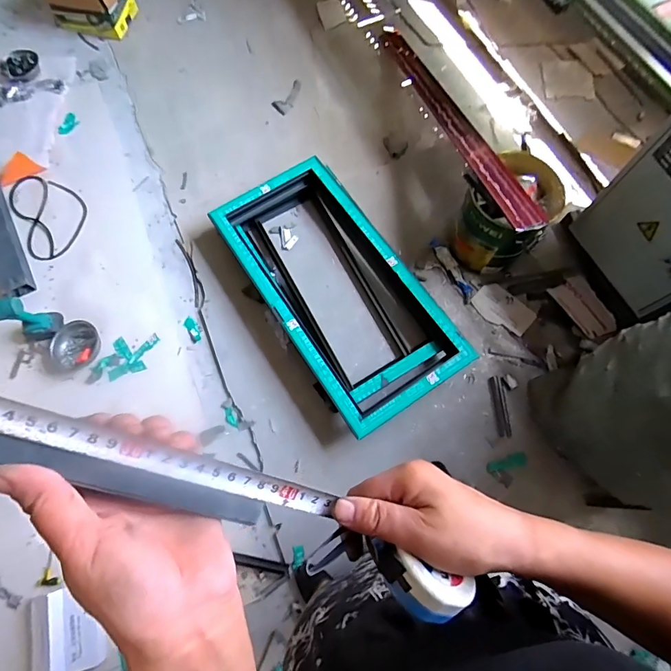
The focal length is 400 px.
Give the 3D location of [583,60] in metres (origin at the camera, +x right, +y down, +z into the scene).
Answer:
(1.164, -1.293, 1.896)

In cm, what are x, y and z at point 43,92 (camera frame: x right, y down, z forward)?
(-138.5, -115.3, 191.6)

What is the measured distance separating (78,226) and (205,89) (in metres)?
0.896

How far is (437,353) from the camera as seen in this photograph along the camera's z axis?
4.782 feet

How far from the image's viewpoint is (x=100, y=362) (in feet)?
4.873

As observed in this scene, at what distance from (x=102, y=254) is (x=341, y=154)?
112.6cm

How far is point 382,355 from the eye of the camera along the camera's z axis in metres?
1.486

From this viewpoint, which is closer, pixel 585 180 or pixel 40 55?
pixel 585 180

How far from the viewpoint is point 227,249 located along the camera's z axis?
1.602m

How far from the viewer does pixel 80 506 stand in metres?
0.201

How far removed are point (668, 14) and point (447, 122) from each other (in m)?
0.630

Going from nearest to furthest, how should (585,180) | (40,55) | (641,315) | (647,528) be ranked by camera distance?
(647,528)
(641,315)
(585,180)
(40,55)

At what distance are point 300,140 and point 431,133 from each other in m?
0.597

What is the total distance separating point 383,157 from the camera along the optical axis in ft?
5.961

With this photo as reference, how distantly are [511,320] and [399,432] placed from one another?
0.616m

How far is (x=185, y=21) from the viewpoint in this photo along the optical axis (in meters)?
2.076

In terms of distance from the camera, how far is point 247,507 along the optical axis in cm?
24.9

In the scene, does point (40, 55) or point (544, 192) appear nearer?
point (544, 192)

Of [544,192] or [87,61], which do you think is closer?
[544,192]

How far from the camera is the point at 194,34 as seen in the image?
6.795 feet

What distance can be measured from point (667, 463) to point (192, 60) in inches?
97.01

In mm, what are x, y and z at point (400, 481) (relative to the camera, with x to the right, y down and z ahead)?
(44, 99, 273)

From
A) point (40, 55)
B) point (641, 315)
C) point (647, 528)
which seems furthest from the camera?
point (40, 55)
